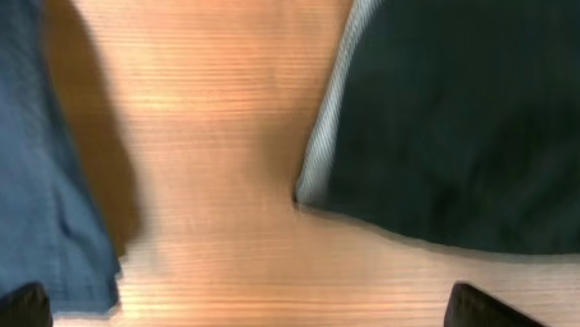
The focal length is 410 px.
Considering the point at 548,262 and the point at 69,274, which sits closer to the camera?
the point at 69,274

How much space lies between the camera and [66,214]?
19.6 centimetres

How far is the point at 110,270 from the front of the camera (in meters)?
0.216

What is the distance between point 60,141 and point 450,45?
0.215m

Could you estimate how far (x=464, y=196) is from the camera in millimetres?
287

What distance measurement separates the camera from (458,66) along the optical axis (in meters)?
0.249

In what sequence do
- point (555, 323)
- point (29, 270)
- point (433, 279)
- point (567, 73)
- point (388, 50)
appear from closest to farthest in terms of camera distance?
point (29, 270), point (388, 50), point (567, 73), point (433, 279), point (555, 323)

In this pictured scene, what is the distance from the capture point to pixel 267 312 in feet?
0.982

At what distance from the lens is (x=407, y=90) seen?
0.249m

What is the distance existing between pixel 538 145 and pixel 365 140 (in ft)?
0.384

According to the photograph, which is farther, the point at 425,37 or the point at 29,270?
the point at 425,37

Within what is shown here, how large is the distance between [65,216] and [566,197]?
12.63 inches

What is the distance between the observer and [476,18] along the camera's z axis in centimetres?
23.9

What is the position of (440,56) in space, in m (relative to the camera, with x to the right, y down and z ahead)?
(0.086, -0.061, 0.244)

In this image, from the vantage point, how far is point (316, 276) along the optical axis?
294mm

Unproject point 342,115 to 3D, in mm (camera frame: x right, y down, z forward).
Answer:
(31, -29, 248)

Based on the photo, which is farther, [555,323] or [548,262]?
[555,323]

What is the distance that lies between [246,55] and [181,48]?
3.5cm

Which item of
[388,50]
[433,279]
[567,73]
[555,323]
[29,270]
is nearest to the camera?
[29,270]

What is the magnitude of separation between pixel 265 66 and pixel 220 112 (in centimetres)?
3.6

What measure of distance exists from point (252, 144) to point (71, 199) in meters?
0.103

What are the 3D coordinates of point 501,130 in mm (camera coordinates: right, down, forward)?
(133, -21, 272)

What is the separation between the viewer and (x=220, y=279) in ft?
0.921
